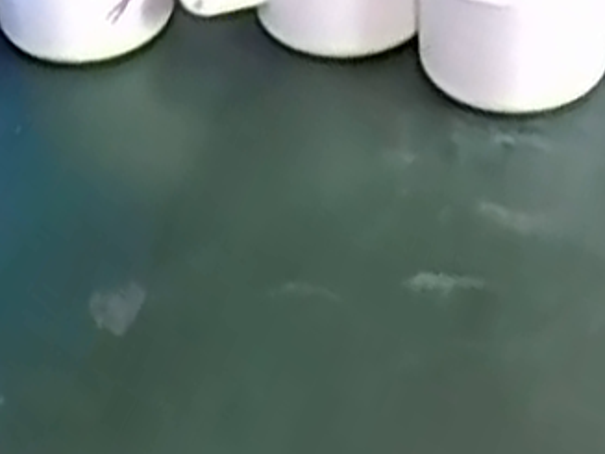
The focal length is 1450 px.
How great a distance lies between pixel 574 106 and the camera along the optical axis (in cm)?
42.8

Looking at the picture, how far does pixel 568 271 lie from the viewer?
1.241ft

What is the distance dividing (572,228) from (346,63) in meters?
0.099

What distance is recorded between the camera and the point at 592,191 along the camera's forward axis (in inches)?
15.93

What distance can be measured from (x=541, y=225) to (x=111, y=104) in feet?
0.468

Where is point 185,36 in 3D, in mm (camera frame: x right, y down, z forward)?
(-37, -60, 457)

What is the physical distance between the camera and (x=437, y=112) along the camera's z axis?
1.446 ft

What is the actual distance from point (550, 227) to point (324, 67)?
0.098 m

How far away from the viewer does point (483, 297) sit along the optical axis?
372 mm

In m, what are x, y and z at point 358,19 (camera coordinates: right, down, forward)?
(0.017, -0.064, 0.444)

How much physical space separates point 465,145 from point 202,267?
8.9 cm

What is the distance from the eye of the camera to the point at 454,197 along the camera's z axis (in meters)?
0.412

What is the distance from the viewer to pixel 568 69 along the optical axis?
1.389ft

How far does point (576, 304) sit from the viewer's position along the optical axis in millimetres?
369

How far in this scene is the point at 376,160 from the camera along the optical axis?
429 mm

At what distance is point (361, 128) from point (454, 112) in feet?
0.094

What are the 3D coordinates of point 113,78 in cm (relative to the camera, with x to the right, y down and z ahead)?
(-5.9, -4.7, 45.5)
